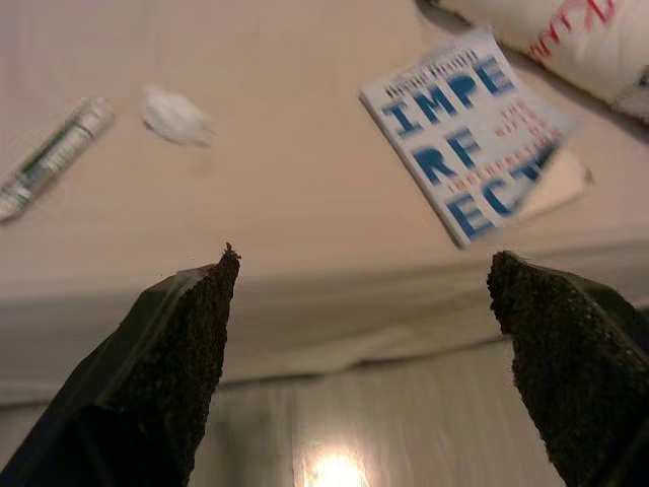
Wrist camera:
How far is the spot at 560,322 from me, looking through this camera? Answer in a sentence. It's 7.7 cm away.
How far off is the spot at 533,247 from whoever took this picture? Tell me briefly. Maybe 39.8 cm.
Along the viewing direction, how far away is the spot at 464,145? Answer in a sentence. Its depth is about 42.2 cm.
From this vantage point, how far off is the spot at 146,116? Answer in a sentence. That's 41.8 cm.
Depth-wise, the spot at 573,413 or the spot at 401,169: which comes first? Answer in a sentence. The spot at 573,413 is closer.
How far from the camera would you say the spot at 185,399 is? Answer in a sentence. The depth is 7.3 cm.
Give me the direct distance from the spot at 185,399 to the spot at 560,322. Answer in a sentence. That's roughly 7.0 cm.
